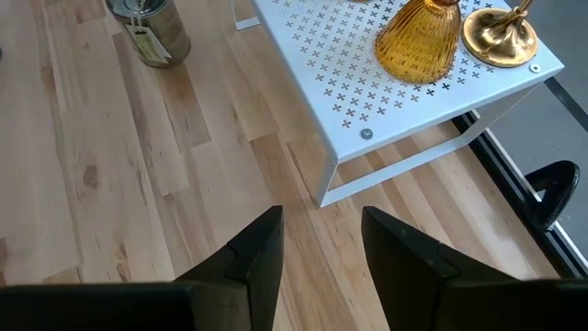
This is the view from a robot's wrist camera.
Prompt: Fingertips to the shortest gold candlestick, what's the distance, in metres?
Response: It's 0.257 m.

